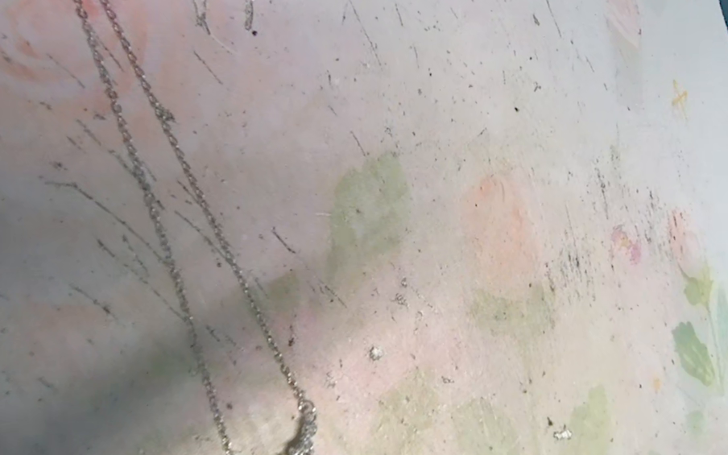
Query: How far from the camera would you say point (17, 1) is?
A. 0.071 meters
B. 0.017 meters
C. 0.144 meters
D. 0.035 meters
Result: C
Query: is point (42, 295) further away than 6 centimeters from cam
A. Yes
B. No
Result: A
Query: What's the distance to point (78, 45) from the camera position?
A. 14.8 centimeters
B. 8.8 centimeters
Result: A
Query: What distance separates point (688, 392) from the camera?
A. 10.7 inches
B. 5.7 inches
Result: A
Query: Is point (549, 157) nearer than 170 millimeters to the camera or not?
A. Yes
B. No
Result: B
